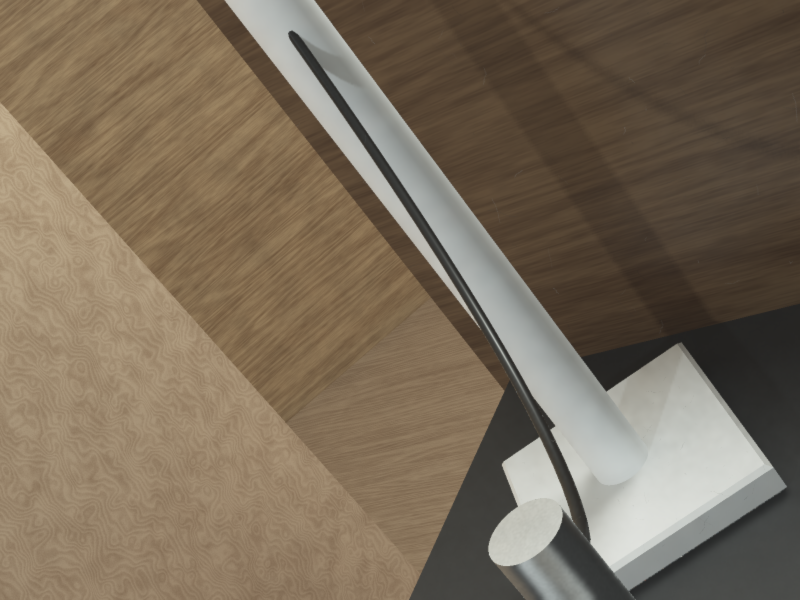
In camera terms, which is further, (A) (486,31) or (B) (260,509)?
(B) (260,509)

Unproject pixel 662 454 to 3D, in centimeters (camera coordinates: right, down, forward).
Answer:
(10.7, 6.3, 56.8)

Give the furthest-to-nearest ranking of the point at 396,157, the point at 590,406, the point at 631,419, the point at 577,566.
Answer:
the point at 631,419, the point at 590,406, the point at 396,157, the point at 577,566

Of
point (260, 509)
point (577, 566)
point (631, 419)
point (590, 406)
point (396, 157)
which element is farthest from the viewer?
point (260, 509)

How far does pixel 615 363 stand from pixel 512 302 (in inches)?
6.05

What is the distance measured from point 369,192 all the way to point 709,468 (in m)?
0.220

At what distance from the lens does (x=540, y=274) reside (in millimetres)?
664

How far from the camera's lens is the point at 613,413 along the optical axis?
56.1 cm

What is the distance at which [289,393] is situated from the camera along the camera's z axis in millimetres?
2705

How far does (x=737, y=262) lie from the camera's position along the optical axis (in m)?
0.613

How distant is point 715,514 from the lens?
53.0 cm

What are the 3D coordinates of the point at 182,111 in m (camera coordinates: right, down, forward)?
(-0.390, -0.338, 2.499)

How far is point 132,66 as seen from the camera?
8.042ft

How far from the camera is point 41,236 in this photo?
760mm

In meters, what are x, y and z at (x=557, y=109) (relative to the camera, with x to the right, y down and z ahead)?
(0.067, -0.081, 0.594)

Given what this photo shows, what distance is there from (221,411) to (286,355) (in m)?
1.860

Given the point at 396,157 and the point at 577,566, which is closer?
the point at 577,566

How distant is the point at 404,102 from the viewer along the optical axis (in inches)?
24.56

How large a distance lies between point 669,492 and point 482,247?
123mm

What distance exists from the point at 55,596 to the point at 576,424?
12.27 inches

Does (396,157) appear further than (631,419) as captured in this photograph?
No

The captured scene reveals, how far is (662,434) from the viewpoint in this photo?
0.578m

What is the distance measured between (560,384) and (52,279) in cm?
33.2
